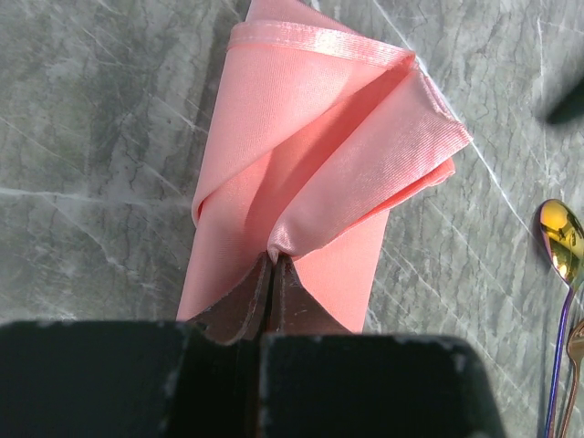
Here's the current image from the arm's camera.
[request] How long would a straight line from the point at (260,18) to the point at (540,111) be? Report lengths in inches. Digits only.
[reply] 7.3
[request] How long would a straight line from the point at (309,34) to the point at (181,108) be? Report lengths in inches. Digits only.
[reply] 2.1
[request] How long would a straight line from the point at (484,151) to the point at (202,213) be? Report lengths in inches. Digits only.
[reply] 6.3
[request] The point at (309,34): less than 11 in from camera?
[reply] Yep.
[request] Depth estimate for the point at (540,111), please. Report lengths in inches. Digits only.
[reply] 8.4
